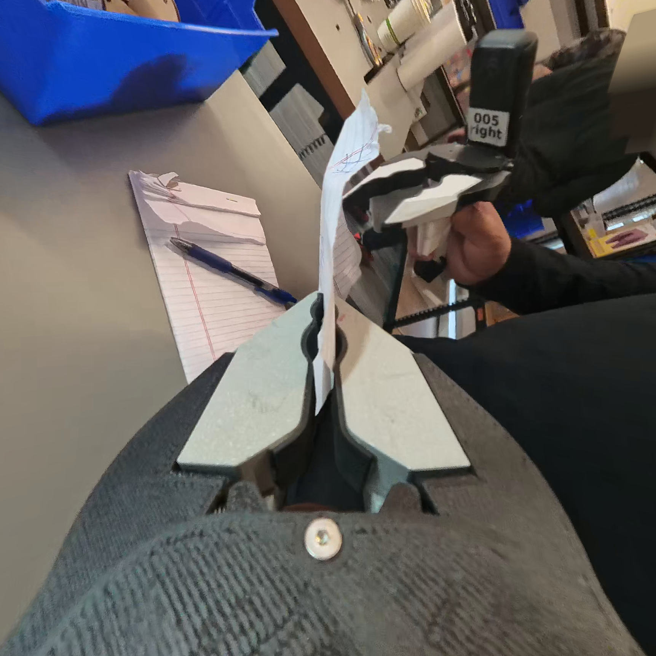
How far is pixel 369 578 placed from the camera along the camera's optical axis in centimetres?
4.6

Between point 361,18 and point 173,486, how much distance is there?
102.3cm

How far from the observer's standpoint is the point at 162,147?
0.911 ft

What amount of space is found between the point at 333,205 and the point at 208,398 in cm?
7.0

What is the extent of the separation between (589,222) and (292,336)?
2222mm

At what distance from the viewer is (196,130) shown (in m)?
0.313

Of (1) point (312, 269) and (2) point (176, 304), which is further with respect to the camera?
(1) point (312, 269)

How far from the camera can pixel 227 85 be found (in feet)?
1.207

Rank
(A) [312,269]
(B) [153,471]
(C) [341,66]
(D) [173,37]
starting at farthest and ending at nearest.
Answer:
(C) [341,66]
(A) [312,269]
(D) [173,37]
(B) [153,471]

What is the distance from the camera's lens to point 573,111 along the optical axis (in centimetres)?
119.0

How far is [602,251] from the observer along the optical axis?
145.0 centimetres

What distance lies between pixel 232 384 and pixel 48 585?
0.047 meters

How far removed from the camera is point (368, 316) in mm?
2007

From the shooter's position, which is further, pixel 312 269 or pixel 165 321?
pixel 312 269

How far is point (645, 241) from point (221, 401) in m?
1.935

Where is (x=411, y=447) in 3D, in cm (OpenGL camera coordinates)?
(1.8, -2.7, -6.8)

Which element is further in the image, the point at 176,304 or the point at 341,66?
the point at 341,66

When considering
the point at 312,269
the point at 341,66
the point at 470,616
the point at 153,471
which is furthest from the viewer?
the point at 341,66

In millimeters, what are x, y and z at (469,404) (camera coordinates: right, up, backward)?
(36, -20, -79)

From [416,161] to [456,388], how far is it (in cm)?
27.0

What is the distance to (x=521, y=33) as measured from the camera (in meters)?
0.227

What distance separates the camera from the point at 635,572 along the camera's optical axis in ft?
0.533

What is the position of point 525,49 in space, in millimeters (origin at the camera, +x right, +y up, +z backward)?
(143, 203, -223)
